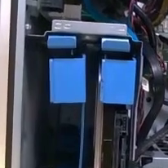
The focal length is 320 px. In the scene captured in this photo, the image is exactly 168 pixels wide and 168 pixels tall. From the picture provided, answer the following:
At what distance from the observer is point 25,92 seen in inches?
8.08

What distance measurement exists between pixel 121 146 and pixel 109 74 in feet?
0.15

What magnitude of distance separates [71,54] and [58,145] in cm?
16.5

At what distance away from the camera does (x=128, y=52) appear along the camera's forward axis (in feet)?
0.63

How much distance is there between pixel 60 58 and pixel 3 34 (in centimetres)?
17.2

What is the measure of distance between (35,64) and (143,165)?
0.12 m

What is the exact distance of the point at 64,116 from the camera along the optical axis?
1.109ft

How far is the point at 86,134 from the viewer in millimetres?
229

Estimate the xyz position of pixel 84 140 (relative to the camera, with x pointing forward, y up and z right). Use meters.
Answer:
(0.231, -0.040, 0.001)

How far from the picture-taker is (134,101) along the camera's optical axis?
0.20 metres

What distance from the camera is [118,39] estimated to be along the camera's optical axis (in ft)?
0.62

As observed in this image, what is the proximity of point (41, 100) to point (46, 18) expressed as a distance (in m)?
0.07

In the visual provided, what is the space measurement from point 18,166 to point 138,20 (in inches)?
5.75

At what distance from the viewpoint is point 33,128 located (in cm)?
24.3

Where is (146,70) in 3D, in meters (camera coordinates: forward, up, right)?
(0.233, 0.010, 0.046)

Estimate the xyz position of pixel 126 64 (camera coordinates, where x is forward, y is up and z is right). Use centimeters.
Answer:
(19.0, 1.2, 2.6)

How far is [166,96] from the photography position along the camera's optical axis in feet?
1.07

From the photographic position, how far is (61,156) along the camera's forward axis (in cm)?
32.0
